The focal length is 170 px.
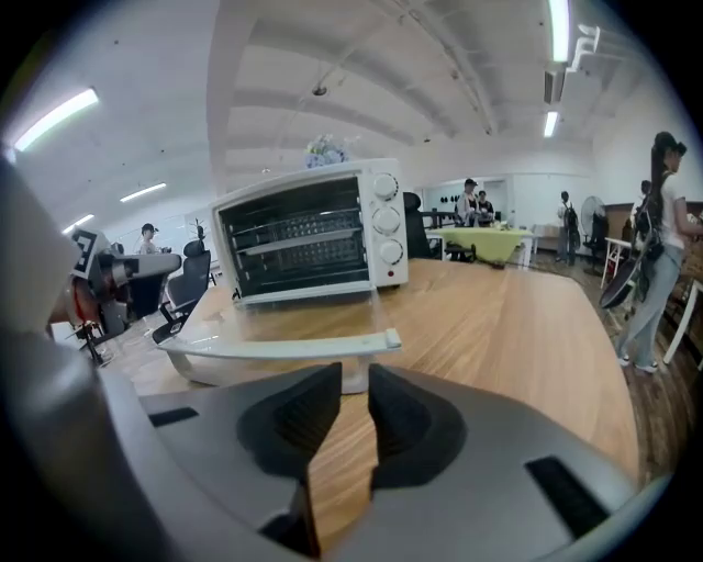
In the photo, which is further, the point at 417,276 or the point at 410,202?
the point at 410,202

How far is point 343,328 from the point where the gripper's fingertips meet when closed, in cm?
14.3

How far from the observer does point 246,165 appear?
3.614m

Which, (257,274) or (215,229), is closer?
(215,229)

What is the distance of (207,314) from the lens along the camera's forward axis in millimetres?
373

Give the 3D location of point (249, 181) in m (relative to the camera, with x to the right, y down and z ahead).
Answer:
(-3.228, -3.106, 4.090)

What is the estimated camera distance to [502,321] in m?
0.201

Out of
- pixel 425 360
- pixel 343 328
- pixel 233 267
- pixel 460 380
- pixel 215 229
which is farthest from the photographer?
pixel 233 267

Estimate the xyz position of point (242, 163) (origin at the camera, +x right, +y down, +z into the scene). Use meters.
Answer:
(-3.178, -3.376, 3.496)

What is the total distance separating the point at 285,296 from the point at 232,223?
0.227 meters

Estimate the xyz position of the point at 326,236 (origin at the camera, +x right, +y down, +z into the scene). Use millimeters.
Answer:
(-60, -98, 339)

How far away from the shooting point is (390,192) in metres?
0.271

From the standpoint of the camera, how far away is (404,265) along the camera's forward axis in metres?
0.321

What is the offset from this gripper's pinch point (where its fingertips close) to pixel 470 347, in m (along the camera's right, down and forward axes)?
(0.149, 0.027, 0.066)

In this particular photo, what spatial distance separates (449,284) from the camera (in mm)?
359

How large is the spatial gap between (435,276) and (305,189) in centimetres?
38.1

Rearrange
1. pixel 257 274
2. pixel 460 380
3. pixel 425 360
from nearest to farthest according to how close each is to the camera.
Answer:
pixel 460 380, pixel 425 360, pixel 257 274

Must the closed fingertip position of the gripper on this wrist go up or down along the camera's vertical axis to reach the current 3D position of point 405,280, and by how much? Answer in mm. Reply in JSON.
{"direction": "up", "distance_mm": 58}

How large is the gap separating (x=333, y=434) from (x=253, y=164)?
5.782 metres

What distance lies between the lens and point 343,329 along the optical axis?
0.244m

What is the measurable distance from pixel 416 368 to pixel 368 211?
26.0cm

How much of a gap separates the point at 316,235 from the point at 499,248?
1781mm

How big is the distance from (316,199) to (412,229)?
1185mm

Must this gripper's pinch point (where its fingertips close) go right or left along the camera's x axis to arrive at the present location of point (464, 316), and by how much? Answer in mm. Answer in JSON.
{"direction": "right", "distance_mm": 180}

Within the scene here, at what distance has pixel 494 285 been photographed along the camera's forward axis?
1.025 feet

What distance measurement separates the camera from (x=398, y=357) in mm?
182
